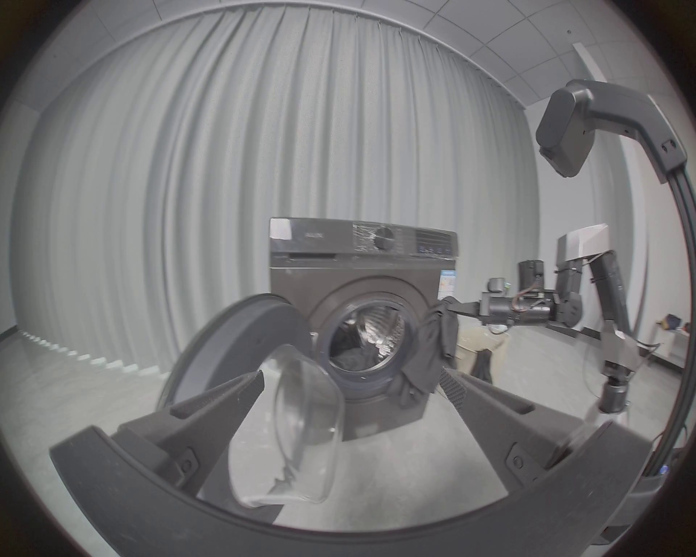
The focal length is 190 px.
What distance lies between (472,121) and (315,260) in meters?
1.896

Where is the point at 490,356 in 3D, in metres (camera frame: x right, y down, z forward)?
(0.677, 0.375, 0.720)

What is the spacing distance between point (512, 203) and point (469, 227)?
0.764 m

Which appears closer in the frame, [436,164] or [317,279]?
[317,279]

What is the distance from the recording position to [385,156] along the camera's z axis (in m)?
1.007

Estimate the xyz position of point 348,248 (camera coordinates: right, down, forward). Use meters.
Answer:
(0.004, -0.076, 0.489)

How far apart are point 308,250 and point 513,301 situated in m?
0.466

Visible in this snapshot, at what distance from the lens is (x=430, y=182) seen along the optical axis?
1.141 metres

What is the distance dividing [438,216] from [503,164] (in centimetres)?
111.3

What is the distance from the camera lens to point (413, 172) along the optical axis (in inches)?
42.56

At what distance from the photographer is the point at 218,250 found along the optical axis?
86.5cm

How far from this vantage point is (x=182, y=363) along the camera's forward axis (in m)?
0.132

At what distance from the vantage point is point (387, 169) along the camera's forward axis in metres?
1.024

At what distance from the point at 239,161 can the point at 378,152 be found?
78.6 centimetres

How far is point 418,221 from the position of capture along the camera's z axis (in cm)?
117.2

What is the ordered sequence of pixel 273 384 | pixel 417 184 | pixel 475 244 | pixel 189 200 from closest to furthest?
pixel 273 384 < pixel 189 200 < pixel 417 184 < pixel 475 244

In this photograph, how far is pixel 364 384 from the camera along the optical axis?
59.9 cm

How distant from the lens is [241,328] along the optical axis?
194 millimetres

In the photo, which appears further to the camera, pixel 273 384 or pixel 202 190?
pixel 202 190

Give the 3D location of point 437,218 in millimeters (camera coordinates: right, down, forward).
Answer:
(614, -405, 1184)

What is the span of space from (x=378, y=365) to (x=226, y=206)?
1.035 meters

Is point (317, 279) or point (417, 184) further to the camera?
point (417, 184)

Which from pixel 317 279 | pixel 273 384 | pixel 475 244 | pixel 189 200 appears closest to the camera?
pixel 273 384
